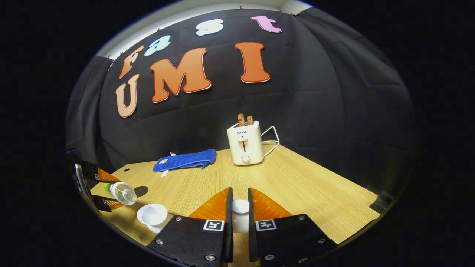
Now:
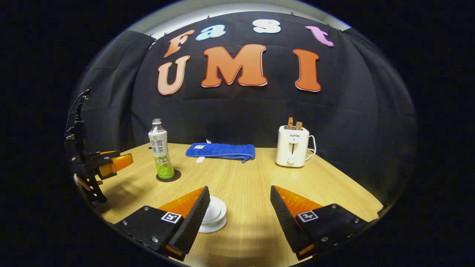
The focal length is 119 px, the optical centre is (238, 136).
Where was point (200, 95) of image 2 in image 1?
[154, 111]
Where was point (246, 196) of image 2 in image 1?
[199, 202]
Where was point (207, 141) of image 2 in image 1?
[171, 154]
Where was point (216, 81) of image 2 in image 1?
[164, 94]
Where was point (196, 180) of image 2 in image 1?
[159, 192]
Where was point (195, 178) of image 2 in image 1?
[158, 191]
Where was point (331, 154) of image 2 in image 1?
[299, 140]
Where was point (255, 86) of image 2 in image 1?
[201, 91]
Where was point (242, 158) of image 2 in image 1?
[200, 165]
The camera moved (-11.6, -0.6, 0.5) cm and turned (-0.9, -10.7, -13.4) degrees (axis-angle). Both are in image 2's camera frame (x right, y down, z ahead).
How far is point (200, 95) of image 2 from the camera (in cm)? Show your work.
Match in image 1: (154, 111)
Lens distortion: too large to triangulate
Estimated depth ≈ 65.5 cm
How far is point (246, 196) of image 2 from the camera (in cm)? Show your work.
Match in image 1: (199, 202)
Lens distortion: too large to triangulate
Estimated depth ≈ 27.2 cm
